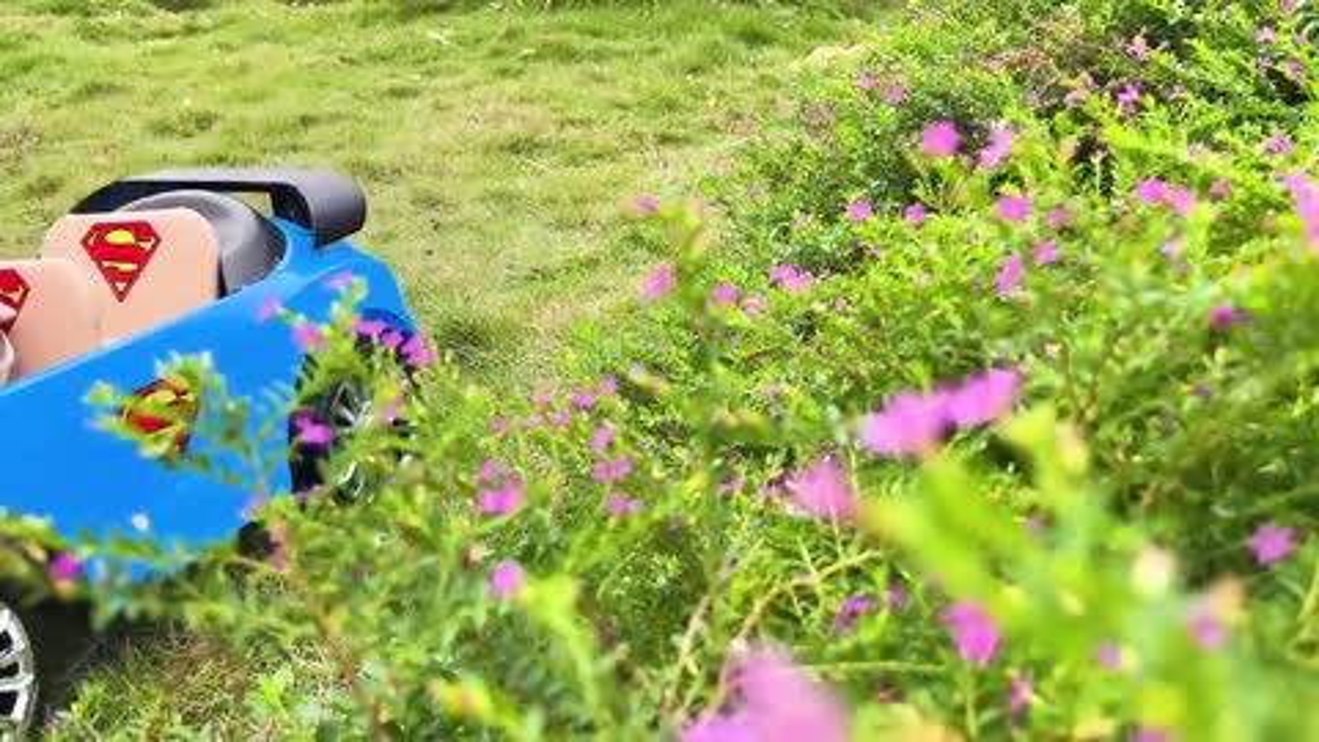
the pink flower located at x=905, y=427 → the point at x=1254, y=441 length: 8.3 centimeters
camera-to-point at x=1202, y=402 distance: 34.1 centimeters
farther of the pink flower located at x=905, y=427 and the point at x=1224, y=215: The point at x=1224, y=215
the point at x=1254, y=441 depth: 35.0 centimeters
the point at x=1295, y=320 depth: 33.2 centimeters
